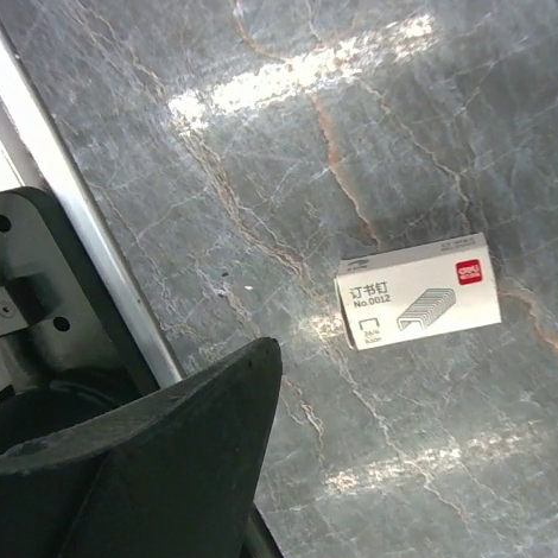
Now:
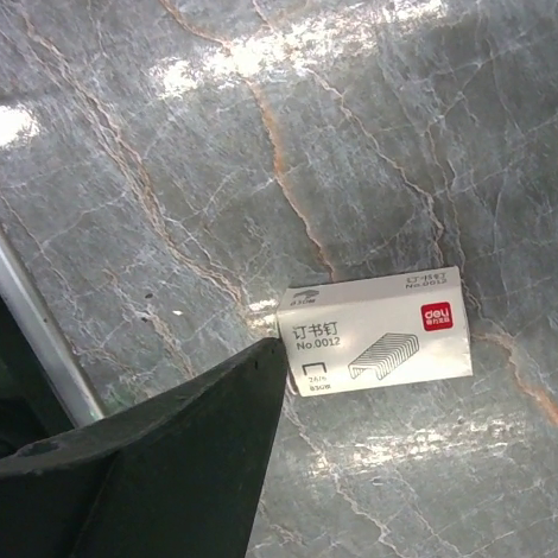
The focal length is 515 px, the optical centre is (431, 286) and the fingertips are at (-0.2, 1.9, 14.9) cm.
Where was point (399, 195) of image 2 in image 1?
[431, 175]
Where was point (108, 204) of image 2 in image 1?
[193, 198]
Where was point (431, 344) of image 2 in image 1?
[465, 296]
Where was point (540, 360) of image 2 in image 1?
[556, 311]
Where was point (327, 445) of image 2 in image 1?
[376, 400]
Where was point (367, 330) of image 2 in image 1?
[411, 287]
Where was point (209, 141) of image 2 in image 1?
[275, 140]
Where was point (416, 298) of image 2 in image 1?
[451, 258]
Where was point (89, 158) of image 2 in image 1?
[178, 160]
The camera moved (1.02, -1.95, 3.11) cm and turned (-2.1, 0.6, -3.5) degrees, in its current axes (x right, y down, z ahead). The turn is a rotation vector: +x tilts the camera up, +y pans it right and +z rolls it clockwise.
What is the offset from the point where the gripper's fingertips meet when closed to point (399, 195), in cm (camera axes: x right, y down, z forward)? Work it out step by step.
Match in image 1: (431, 175)
Lens distortion: small
Corrected for the turn = (431, 175) rotated by (2.1, -0.6, 3.5) degrees = (433, 155)
Parallax in y = 155 - 195 = -40 px
Pixels from centre = 155 - 286 = -131 px
Depth = (focal length · move down - pixels from centre · move ahead) / parallax = (515 · (-1.95) - (-131) · 3.11) / (-40) = (-1004.25 - (-407.41)) / (-40) = -596.84 / (-40) = 14.9 cm
Right of the camera = (x - centre x) · depth / focal length = (399 - 431) · 14.9 / 515 = -0.9 cm
Down from the camera = (y - centre y) · depth / focal length = (195 - 286) · 14.9 / 515 = -2.6 cm
Offset = (right, down, depth) - fingertips = (-0.9, -2.6, 14.9) - (-0.2, 1.9, 14.9) = (-0.7, -4.5, 0.0) cm
Between the fingers? no
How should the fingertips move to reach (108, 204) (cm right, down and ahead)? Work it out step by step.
Match in image 1: (193, 198)
Lens distortion: small
Corrected for the turn = (193, 198) rotated by (2.1, -0.6, 3.5) degrees = (191, 163)
Parallax in x = 191 - 108 = 83 px
Pixels from centre = 191 - 431 = -240 px
Depth = (focal length · move right - pixels from centre · move ahead) / parallax = (515 · 1.02 - (-240) · 3.11) / 83 = (525.3 - (-746.4)) / 83 = 1271.7 / 83 = 15.3 cm
Right of the camera = (x - centre x) · depth / focal length = (108 - 431) · 15.3 / 515 = -9.6 cm
Down from the camera = (y - centre y) · depth / focal length = (204 - 286) · 15.3 / 515 = -2.4 cm
Offset = (right, down, depth) - fingertips = (-9.6, -2.4, 15.3) - (-0.2, 1.9, 14.9) = (-9.4, -4.3, 0.4) cm
Between the fingers? no
